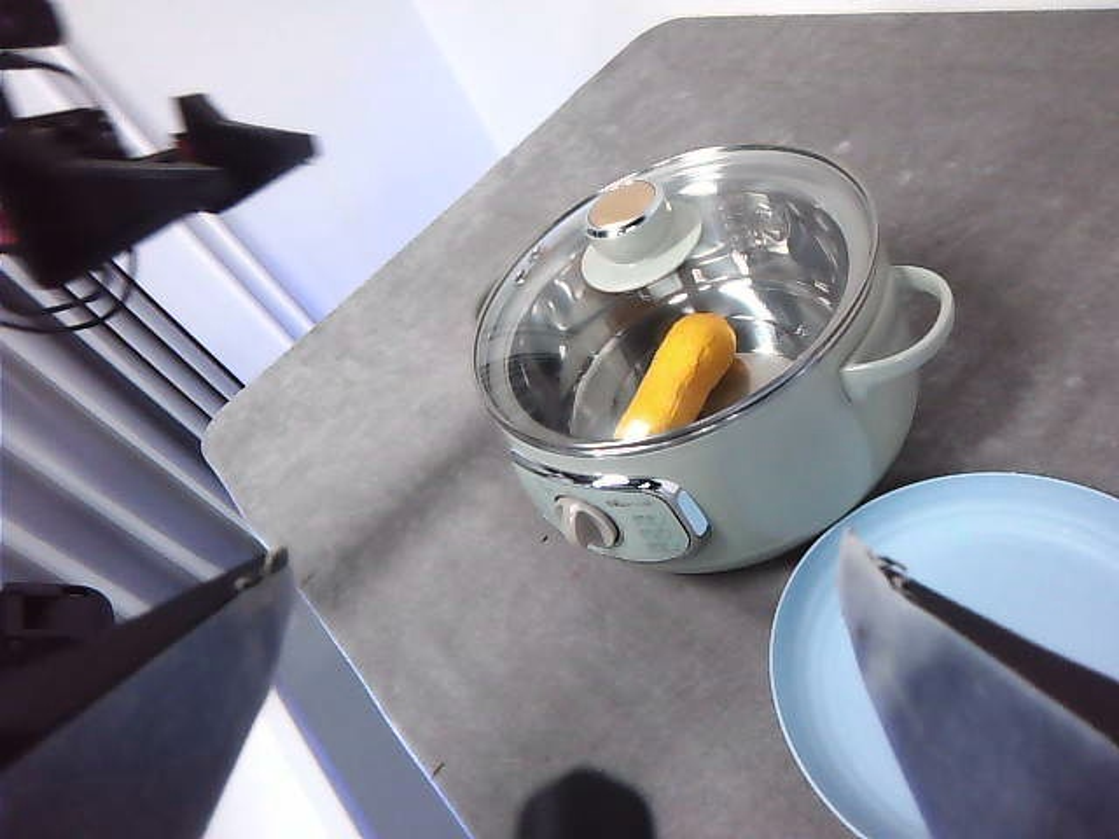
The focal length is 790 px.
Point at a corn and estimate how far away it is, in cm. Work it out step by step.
Position in the image: (693, 357)
Opposite edges: (651, 366), (704, 400)
Span in the image = sqrt((704 - 651)**2 + (400 - 366)**2) = 63 px
Real span ~ 3.7 cm
Depth = focal length * real span / span in the image = 790 * 3.7 / 63 = 46.4 cm
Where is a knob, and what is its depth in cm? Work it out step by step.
Position in the image: (584, 525)
Opposite edges: (555, 511), (616, 541)
Span in the image = sqrt((616 - 555)**2 + (541 - 511)**2) = 68 px
Real span ~ 3.5 cm
Depth = focal length * real span / span in the image = 790 * 3.5 / 68 = 40.7 cm
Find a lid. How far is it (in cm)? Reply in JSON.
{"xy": [752, 235], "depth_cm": 46.8}
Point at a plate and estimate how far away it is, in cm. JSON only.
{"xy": [1016, 546], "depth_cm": 39.3}
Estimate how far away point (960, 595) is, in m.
0.392
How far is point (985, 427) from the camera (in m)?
0.450
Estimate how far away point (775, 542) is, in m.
0.415
